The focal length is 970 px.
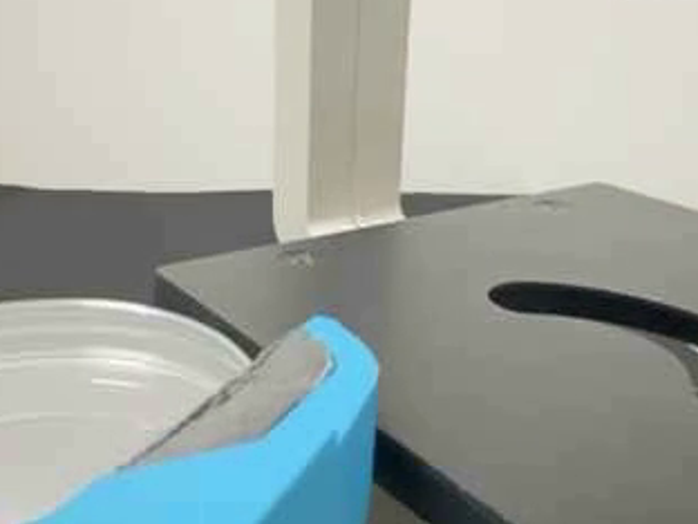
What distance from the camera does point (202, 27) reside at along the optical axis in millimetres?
917

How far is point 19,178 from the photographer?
0.99 m

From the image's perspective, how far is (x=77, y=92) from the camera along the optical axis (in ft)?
3.12

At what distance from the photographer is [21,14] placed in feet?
3.04

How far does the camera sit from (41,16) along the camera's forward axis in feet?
3.04

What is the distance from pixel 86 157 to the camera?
97.9 centimetres

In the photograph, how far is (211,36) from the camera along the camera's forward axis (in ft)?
3.02
